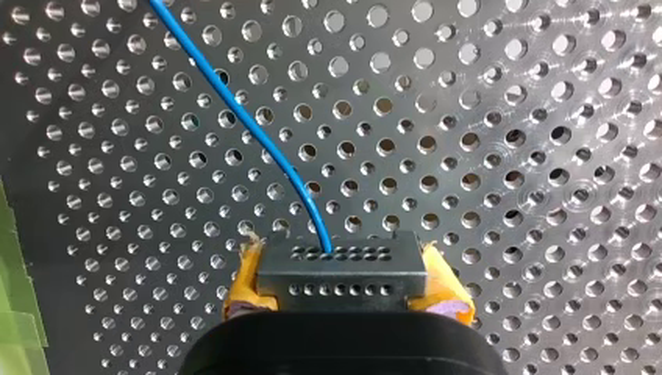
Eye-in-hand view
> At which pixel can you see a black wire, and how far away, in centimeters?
Black wire not found
> Depth of the grey connector block from the viewer? Give it in centimeters.
11.8
